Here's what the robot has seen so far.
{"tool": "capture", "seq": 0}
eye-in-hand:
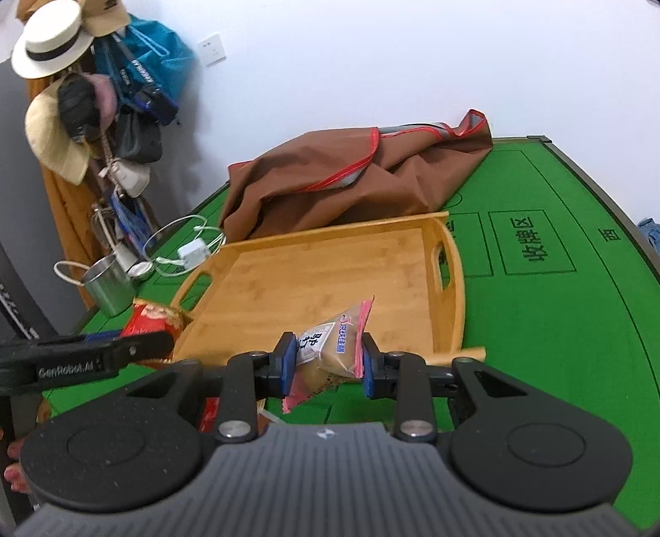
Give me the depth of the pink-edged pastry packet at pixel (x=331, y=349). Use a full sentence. The camera's distance to the pink-edged pastry packet at pixel (x=331, y=349) comes out to 5.0 inches.
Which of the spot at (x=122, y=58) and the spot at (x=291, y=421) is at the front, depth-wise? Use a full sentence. Between the spot at (x=122, y=58) and the spot at (x=291, y=421), the one more in the foreground is the spot at (x=291, y=421).
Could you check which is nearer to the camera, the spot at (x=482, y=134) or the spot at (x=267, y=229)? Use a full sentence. Checking the spot at (x=482, y=134) against the spot at (x=267, y=229), the one with less depth is the spot at (x=267, y=229).
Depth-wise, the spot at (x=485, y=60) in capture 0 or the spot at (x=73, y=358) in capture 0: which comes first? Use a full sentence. Of the spot at (x=485, y=60) in capture 0 and the spot at (x=73, y=358) in capture 0, the one in front from the camera's view is the spot at (x=73, y=358) in capture 0.
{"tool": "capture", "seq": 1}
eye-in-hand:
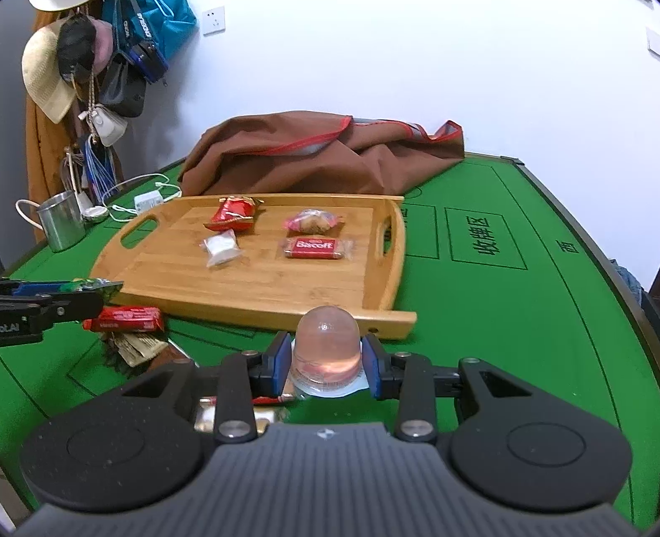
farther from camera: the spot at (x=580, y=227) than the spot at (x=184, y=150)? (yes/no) no
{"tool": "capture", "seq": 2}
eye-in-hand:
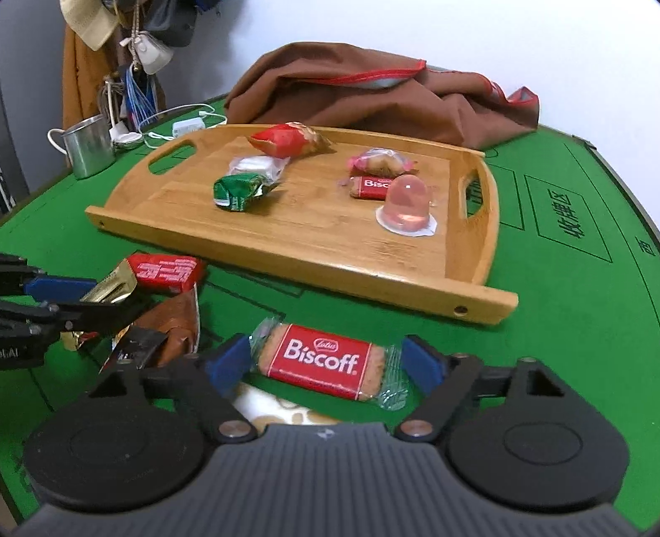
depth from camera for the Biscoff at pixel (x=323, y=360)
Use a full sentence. Relative to the camera, the Biscoff at pixel (x=323, y=360) sits at a depth of 5.9 inches.
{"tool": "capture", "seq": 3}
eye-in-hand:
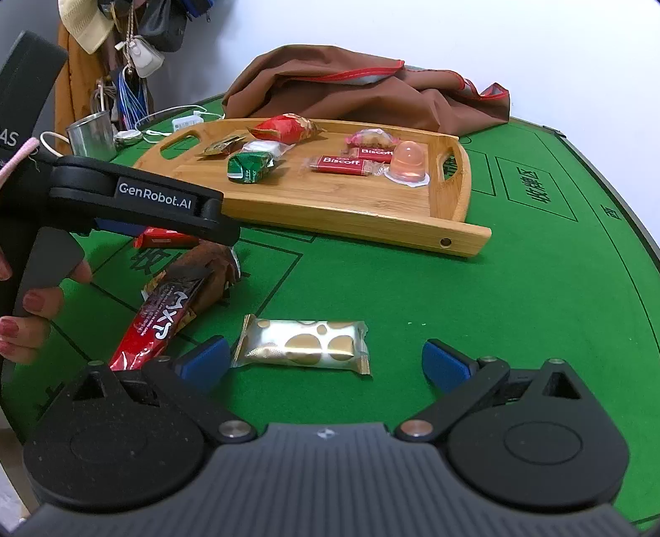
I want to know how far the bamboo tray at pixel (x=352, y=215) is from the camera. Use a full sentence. In camera coordinates, the bamboo tray at pixel (x=352, y=215) has a depth of 8.5 inches.
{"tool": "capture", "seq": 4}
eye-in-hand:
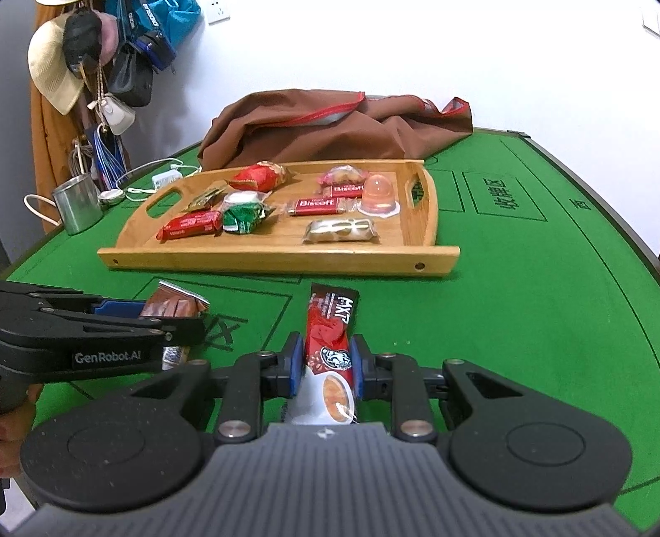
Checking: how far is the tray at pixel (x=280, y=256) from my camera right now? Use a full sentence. Looking through the camera, the tray at pixel (x=280, y=256) is about 9.9 inches away.
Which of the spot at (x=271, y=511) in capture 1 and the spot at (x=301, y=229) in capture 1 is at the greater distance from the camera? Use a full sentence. Of the spot at (x=271, y=511) in capture 1 and the spot at (x=301, y=229) in capture 1, the one sitting further away is the spot at (x=301, y=229) in capture 1.
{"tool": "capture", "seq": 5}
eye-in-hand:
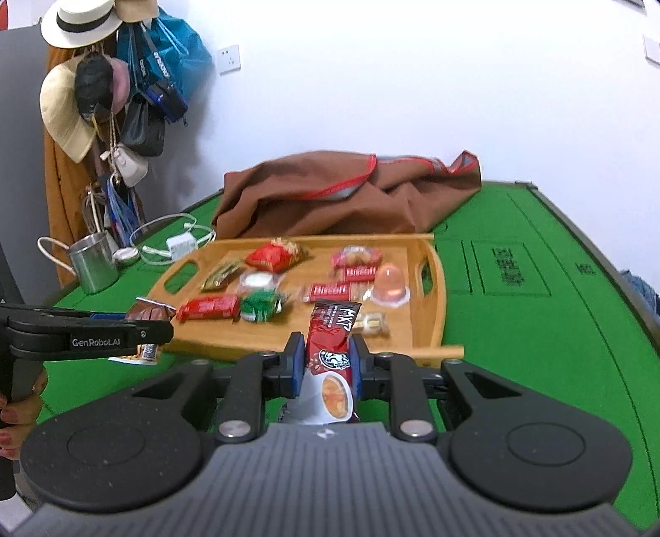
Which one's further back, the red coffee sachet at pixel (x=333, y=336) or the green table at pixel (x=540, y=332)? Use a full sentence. Of the red coffee sachet at pixel (x=333, y=336) and the green table at pixel (x=540, y=332), the more distant from the viewpoint is the green table.
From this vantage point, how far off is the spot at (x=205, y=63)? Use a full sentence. From the lens, the spot at (x=205, y=63) is about 31.2 inches away.
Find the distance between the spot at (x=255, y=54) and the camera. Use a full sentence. Relative to the camera, the spot at (x=255, y=54) sits at a depth of 31.2 inches.
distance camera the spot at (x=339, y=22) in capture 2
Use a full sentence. In camera coordinates, the spot at (x=339, y=22) in capture 2 has a depth of 25.6 inches.
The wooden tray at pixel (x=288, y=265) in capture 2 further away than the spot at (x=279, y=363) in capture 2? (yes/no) yes
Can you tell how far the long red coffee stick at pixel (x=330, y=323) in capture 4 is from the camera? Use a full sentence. In camera coordinates, the long red coffee stick at pixel (x=330, y=323) in capture 4 has a depth of 6.1 inches.
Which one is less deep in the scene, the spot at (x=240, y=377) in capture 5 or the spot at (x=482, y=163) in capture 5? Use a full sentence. Of the spot at (x=240, y=377) in capture 5 and the spot at (x=482, y=163) in capture 5, nearest the camera position is the spot at (x=240, y=377) in capture 5.
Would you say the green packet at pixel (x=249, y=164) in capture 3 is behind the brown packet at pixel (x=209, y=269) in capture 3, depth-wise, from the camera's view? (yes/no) yes
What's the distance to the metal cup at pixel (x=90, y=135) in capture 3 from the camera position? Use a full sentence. Measured from the camera, the metal cup at pixel (x=90, y=135) in capture 3 is 14.7 inches away.
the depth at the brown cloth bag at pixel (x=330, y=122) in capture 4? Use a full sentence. The brown cloth bag at pixel (x=330, y=122) in capture 4 has a depth from the camera of 16.8 inches.
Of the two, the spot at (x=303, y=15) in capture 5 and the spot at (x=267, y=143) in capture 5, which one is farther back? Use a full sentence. As for the spot at (x=303, y=15) in capture 5 and the spot at (x=267, y=143) in capture 5, the farther away is the spot at (x=267, y=143) in capture 5.
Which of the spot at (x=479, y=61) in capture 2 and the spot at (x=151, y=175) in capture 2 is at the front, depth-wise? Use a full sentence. Between the spot at (x=479, y=61) in capture 2 and the spot at (x=151, y=175) in capture 2, the lens is nearest to the spot at (x=151, y=175) in capture 2.
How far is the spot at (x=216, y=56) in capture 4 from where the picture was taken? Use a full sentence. The scene depth at the spot at (x=216, y=56) in capture 4 is 31.5 inches.
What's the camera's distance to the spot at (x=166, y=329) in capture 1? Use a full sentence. Seen from the camera, the spot at (x=166, y=329) in capture 1 lies at a depth of 10.1 inches.
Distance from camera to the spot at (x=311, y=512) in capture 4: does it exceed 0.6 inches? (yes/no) yes
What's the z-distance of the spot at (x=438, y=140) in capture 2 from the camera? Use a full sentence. By my estimate, the spot at (x=438, y=140) in capture 2 is 13.4 inches from the camera.
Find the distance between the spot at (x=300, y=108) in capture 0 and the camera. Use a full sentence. The camera sees the spot at (x=300, y=108) in capture 0 at a depth of 32.3 inches.
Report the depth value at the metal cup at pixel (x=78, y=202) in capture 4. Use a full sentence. Looking through the camera, the metal cup at pixel (x=78, y=202) in capture 4 is about 15.9 inches away.
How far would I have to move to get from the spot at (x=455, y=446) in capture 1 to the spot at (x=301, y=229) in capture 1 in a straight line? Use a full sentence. The segment joining the spot at (x=455, y=446) in capture 1 and the spot at (x=301, y=229) in capture 1 has a length of 13.0 inches.
